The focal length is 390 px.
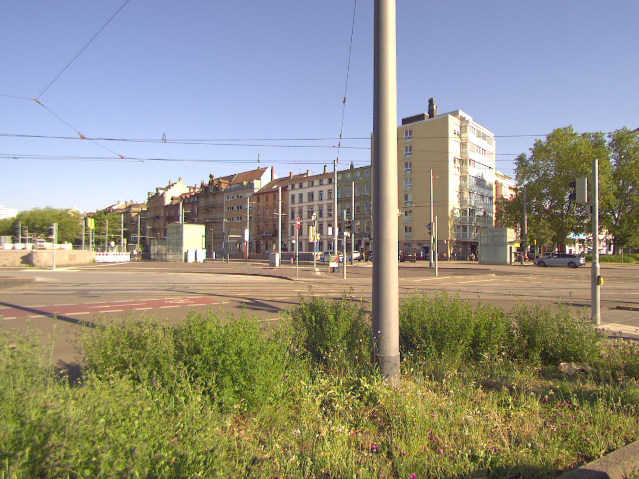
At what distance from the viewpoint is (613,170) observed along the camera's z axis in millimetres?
55688

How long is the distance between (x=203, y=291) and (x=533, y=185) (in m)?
65.7

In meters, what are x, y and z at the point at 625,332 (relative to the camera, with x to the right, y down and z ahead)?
(5.67, 1.66, 7.06)

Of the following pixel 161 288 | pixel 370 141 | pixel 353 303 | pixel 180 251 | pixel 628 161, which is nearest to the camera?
pixel 370 141

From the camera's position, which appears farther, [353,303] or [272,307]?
[272,307]

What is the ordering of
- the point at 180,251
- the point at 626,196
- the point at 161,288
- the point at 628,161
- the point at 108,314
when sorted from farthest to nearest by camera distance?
the point at 626,196, the point at 628,161, the point at 180,251, the point at 161,288, the point at 108,314

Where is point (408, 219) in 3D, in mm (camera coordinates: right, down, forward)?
(15425, -3282, 67504)

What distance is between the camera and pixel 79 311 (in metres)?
9.39

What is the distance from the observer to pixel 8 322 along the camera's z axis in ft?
26.7

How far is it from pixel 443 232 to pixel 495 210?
30.5 ft

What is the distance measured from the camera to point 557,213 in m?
65.9

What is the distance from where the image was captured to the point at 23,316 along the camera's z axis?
28.7 ft

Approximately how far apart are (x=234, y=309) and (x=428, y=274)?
15.0m

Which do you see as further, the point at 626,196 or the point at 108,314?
the point at 626,196

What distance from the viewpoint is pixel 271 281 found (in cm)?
1781

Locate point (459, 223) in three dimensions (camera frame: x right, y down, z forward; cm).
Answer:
(2385, -261, 6588)

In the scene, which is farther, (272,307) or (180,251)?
(180,251)

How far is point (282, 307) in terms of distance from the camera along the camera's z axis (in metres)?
10.1

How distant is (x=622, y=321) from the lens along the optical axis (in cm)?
822

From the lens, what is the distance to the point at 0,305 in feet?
33.5

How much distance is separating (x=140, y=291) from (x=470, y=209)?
6190 centimetres

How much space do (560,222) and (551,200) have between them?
22.4 feet

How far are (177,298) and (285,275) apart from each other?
32.2 ft
